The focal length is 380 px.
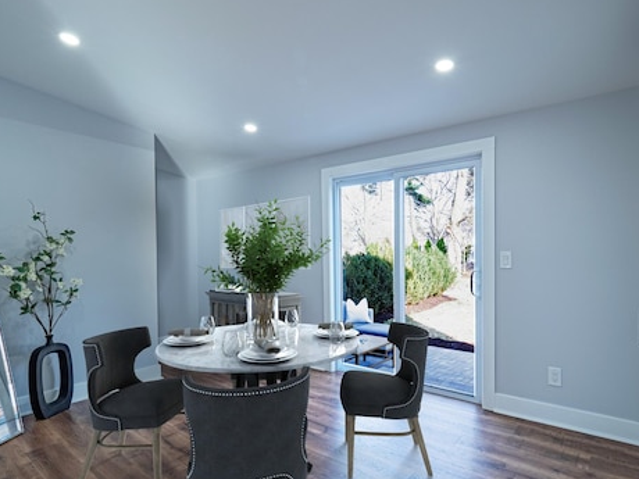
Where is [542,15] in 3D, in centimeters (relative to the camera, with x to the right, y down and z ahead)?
(112, -111, 197)

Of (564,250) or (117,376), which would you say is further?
(564,250)

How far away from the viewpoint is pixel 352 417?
84.2 inches

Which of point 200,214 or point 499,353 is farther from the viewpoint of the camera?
point 200,214

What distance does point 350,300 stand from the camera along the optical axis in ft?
13.5

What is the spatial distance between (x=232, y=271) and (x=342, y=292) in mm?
1675

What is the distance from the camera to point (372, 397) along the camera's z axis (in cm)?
208

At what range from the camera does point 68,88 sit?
3.10 m

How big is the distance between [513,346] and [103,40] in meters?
3.58

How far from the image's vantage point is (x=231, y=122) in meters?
3.53

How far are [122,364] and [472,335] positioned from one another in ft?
9.16

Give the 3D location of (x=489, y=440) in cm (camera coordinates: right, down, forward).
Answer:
(119, 142, 251)

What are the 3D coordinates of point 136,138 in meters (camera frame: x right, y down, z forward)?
(-1.83, -0.99, 3.94)

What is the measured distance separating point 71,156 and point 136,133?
67 centimetres

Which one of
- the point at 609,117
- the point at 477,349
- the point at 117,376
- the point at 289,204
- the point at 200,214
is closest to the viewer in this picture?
the point at 117,376

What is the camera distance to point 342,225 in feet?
13.8

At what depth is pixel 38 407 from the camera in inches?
112

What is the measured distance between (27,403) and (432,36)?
13.1 feet

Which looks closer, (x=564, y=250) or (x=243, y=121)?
(x=564, y=250)

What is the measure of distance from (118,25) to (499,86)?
2.40 m

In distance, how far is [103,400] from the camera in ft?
6.77

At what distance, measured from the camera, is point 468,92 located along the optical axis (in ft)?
9.10

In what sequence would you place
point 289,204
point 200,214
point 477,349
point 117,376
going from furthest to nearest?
point 200,214
point 289,204
point 477,349
point 117,376
